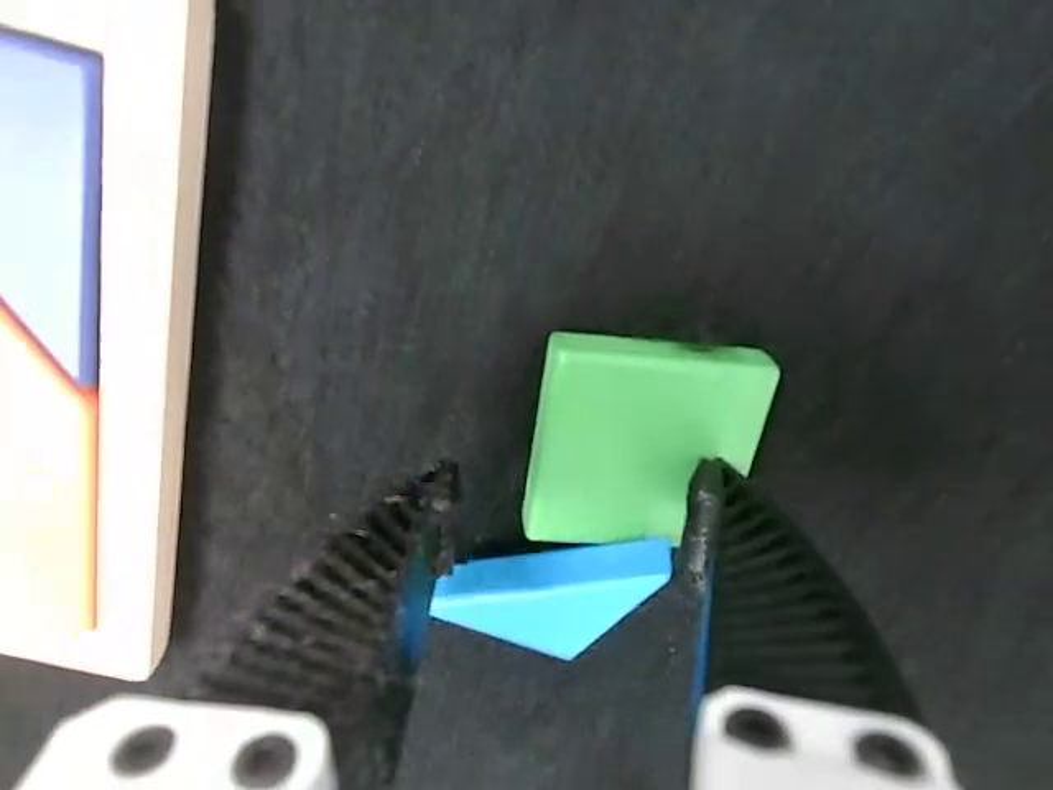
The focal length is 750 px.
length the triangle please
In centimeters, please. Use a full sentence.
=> The span of the triangle along its longest direction is 4 centimeters.
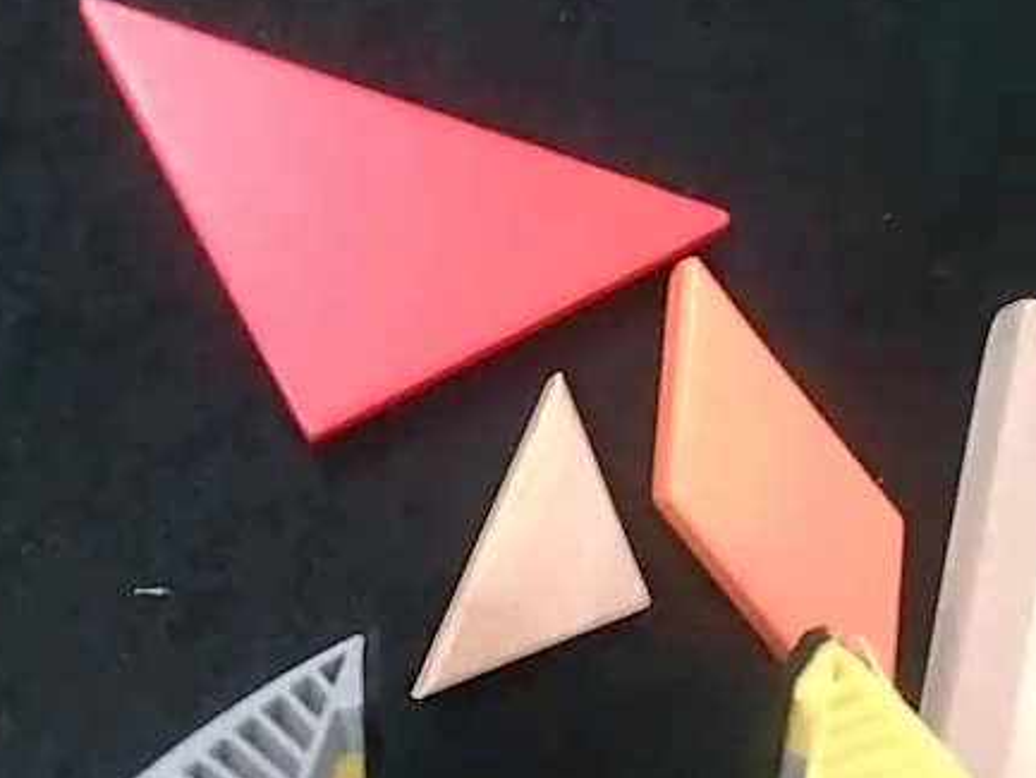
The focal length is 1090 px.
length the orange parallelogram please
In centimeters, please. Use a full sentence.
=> The span of the orange parallelogram along its longest direction is 5 centimeters.
